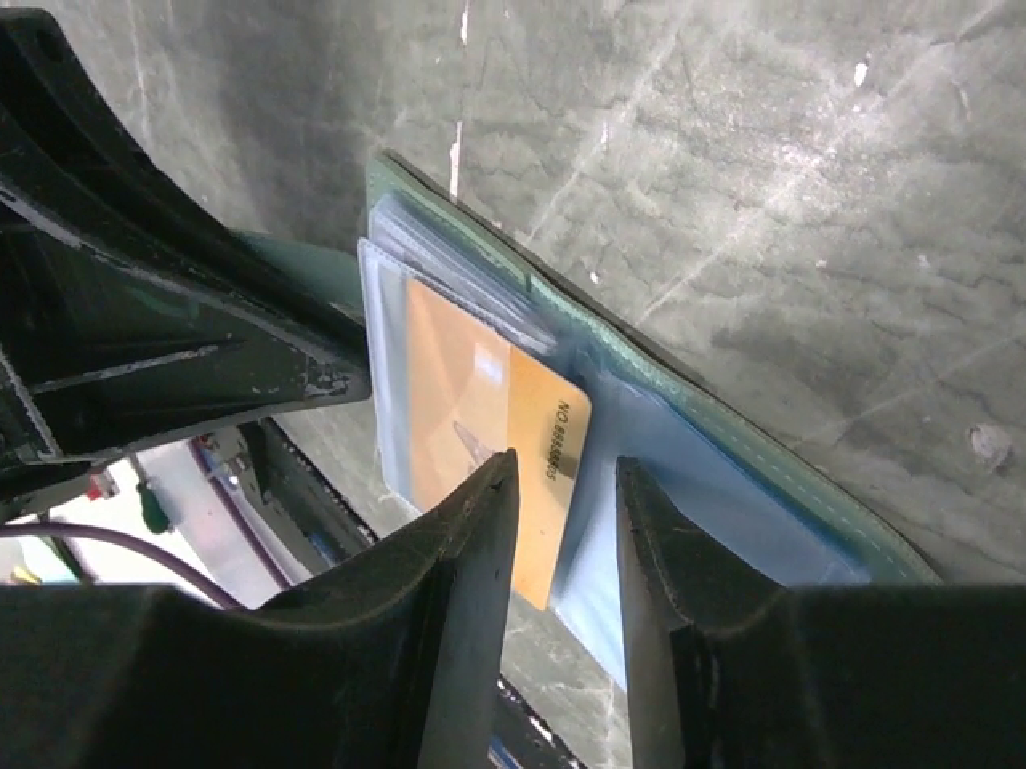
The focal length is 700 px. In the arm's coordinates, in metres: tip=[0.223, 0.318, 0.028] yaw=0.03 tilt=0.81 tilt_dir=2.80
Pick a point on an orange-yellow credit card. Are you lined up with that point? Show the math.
Orange-yellow credit card: pixel (491, 401)
Where the gripper would land if lowered straight down: (572, 463)
Gap right in the image ≈ -0.024 m
Gap up in the image ≈ 0.006 m
Image right, in the arm's axes = (cos(yaw), sin(yaw)) = (cos(0.03), sin(0.03)) = (1.000, 0.030)
Image up, in the arm's axes = (-sin(yaw), cos(yaw)) = (-0.030, 1.000)
Move = gap right × image right + gap up × image up = -0.024 × (1.000, 0.030) + 0.006 × (-0.030, 1.000) = (-0.024, 0.005) m
Target = tip + move = (0.223, 0.318) + (-0.024, 0.005) = (0.199, 0.323) m
Distance to move = √((-0.024)² + 0.005²) = 0.025 m
Lined up (within 0.02 m)? 0.025 ≥ 0.02, so no
